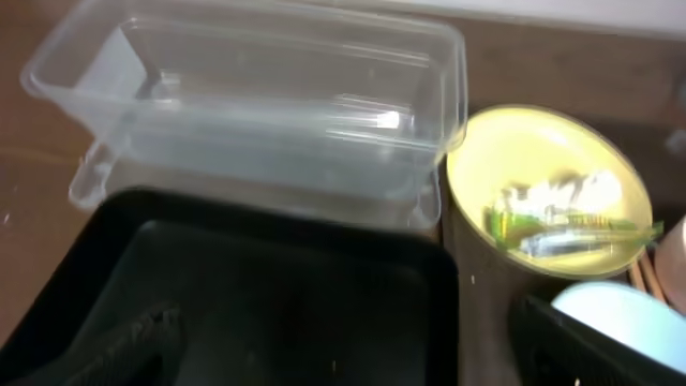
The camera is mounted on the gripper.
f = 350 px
range to the yellow plate at [527, 145] from gripper tips: 34.2 centimetres
